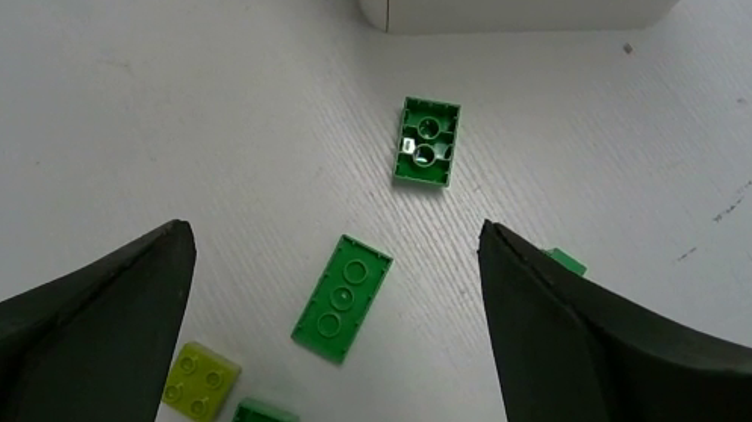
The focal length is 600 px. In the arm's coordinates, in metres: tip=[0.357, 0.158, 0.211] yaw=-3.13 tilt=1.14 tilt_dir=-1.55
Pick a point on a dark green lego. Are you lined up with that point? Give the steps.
Dark green lego: at (428, 123)
Going straight down, the gripper lands at: (352, 283)
Error right in the image ≈ 0.042 m
Error up in the image ≈ 0.090 m
Image right, in the arm's axes = (cos(yaw), sin(yaw)) = (cos(-3.13), sin(-3.13)) = (-1.000, -0.012)
Image up, in the arm's axes = (-sin(yaw), cos(yaw)) = (0.012, -1.000)
Move = error right × image right + error up × image up = 0.042 × (-1.000, -0.012) + 0.090 × (0.012, -1.000) = (-0.041, -0.091) m
Target = tip + move = (0.357, 0.158) + (-0.041, -0.091) = (0.316, 0.067) m
Distance to move = √((-0.041)² + (-0.091)²) = 0.100 m
Lined up (within 0.02 m)? 0.100 ≥ 0.02, so no
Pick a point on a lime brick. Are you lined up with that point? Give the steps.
Lime brick: at (200, 381)
Going straight down, the gripper lands at: (352, 283)
Error right in the image ≈ -0.080 m
Error up in the image ≈ -0.053 m
Image right, in the arm's axes = (cos(yaw), sin(yaw)) = (cos(-3.13), sin(-3.13)) = (-1.000, -0.012)
Image up, in the arm's axes = (-sin(yaw), cos(yaw)) = (0.012, -1.000)
Move = error right × image right + error up × image up = -0.080 × (-1.000, -0.012) + (-0.053) × (0.012, -1.000) = (0.079, 0.054) m
Target = tip + move = (0.357, 0.158) + (0.079, 0.054) = (0.436, 0.212) m
Distance to move = √(0.079² + 0.054²) = 0.096 m
Lined up (within 0.02 m)? 0.096 ≥ 0.02, so no
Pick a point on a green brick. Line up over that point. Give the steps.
Green brick: at (332, 319)
Going straight down, the gripper lands at: (352, 283)
Error right in the image ≈ -0.011 m
Error up in the image ≈ -0.020 m
Image right, in the arm's axes = (cos(yaw), sin(yaw)) = (cos(-3.13), sin(-3.13)) = (-1.000, -0.012)
Image up, in the arm's axes = (-sin(yaw), cos(yaw)) = (0.012, -1.000)
Move = error right × image right + error up × image up = -0.011 × (-1.000, -0.012) + (-0.020) × (0.012, -1.000) = (0.011, 0.020) m
Target = tip + move = (0.357, 0.158) + (0.011, 0.020) = (0.368, 0.178) m
Distance to move = √(0.011² + 0.020²) = 0.023 m
Lined up to begin with (within 0.02 m)? 0.023 ≥ 0.02, so no
